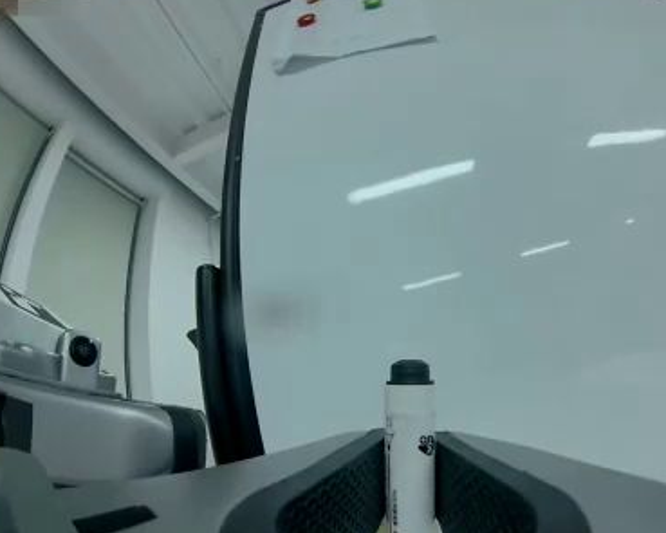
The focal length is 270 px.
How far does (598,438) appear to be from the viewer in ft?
0.327

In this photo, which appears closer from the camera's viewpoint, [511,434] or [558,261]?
[511,434]

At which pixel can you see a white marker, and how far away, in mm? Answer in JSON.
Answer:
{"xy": [408, 465], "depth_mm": 77}

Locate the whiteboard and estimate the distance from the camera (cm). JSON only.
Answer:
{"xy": [553, 230], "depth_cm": 15.4}

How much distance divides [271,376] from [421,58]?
341 millimetres

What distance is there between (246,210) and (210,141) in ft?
6.664

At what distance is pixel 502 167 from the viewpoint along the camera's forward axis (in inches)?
7.21

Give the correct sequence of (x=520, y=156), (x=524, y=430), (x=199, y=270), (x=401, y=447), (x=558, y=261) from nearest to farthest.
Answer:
(x=401, y=447) < (x=524, y=430) < (x=558, y=261) < (x=520, y=156) < (x=199, y=270)

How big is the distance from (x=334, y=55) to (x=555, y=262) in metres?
0.330

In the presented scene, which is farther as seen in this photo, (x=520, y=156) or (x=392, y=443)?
(x=520, y=156)

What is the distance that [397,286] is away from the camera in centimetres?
18.1

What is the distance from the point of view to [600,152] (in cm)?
15.7

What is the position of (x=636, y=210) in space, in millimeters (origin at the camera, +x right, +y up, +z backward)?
(234, 54, -132)

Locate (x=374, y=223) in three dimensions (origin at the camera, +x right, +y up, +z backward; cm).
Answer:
(3.0, 3.3, -20.3)

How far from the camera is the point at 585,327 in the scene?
4.96 inches

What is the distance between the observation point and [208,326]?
213 millimetres

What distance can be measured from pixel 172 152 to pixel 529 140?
245.2cm

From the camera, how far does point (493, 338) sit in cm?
14.8

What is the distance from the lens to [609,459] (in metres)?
0.091
